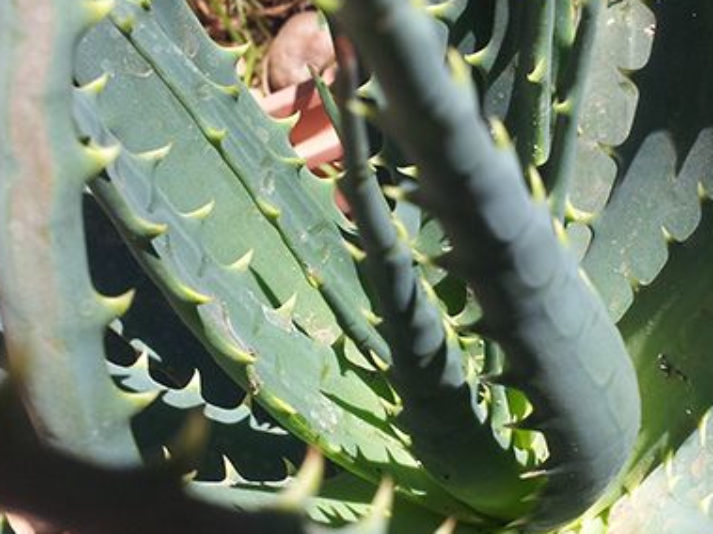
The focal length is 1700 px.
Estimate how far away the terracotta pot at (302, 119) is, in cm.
52.8
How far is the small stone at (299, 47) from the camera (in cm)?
56.3
